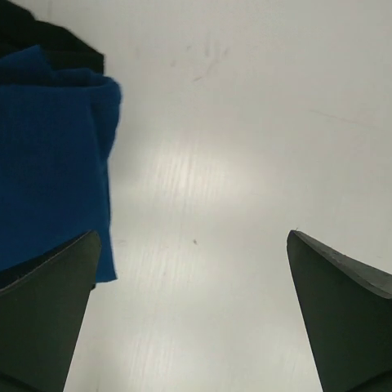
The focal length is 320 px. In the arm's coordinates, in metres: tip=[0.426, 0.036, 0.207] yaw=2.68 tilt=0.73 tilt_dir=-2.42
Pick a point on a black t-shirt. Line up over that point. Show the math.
Black t-shirt: at (31, 33)
Where the gripper would land: (133, 178)
Error right in the image ~ -0.081 m
Error up in the image ~ 0.126 m
Image right, in the arm's axes = (cos(yaw), sin(yaw)) = (cos(2.68), sin(2.68)) = (-0.895, 0.445)
Image up, in the arm's axes = (-sin(yaw), cos(yaw)) = (-0.445, -0.895)
Move = error right * image right + error up * image up = -0.081 * (-0.895, 0.445) + 0.126 * (-0.445, -0.895) = (0.016, -0.149) m
Target = tip + move = (0.426, 0.036) + (0.016, -0.149) = (0.442, -0.113) m
Length of the move = sqrt(0.016**2 + (-0.149)**2) = 0.150 m
Lined up to begin with (within 0.02 m)? 0.150 >= 0.02, so no
